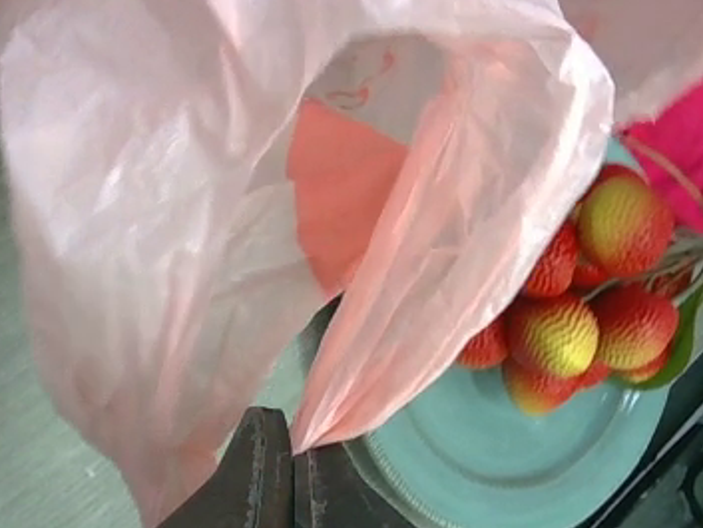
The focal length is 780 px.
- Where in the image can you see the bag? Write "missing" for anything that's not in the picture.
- (265,110)
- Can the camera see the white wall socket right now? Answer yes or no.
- no
